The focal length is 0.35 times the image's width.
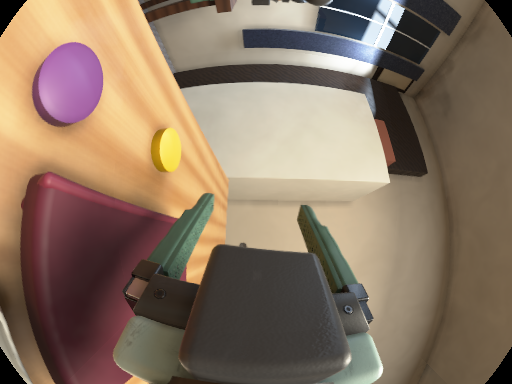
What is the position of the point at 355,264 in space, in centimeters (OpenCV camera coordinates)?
(63.9, 46.6, 97.2)

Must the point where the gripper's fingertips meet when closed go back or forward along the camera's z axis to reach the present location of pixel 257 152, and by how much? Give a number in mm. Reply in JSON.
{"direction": "forward", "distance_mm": 547}

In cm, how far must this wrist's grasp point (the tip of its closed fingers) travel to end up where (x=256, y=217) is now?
92.0

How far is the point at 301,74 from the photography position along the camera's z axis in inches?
49.69

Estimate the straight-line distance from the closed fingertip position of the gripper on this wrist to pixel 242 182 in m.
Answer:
0.59

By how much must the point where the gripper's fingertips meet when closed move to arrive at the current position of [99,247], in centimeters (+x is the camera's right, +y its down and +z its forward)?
(-8.7, 1.6, -9.8)

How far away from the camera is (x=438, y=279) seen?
0.85 metres

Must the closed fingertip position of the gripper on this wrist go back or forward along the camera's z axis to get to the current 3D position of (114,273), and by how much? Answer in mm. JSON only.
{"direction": "back", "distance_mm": 90}

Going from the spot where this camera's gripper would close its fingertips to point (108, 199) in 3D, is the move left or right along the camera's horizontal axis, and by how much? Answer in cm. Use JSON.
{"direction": "left", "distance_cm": 8.5}

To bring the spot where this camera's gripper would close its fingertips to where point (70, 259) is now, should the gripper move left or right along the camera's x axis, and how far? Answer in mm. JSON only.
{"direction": "left", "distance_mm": 88}

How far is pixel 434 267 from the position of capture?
0.89 metres

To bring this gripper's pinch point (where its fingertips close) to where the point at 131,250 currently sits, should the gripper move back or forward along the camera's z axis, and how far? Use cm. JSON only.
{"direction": "back", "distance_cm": 6.9}

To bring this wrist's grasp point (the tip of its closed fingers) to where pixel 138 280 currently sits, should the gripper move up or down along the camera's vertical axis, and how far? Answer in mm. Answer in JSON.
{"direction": "down", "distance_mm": 23}

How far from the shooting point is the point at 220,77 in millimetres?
1279

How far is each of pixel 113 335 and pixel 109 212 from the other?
3.12 inches

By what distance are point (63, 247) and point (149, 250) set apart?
0.08m

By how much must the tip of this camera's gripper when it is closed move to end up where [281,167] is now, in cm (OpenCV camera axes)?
(9.9, -11.0, 52.7)

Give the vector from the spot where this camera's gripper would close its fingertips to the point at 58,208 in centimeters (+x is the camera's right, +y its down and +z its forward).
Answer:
(-8.8, -0.7, -12.4)

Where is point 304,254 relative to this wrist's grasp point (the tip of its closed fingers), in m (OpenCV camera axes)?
(0.013, 0.004, -0.120)
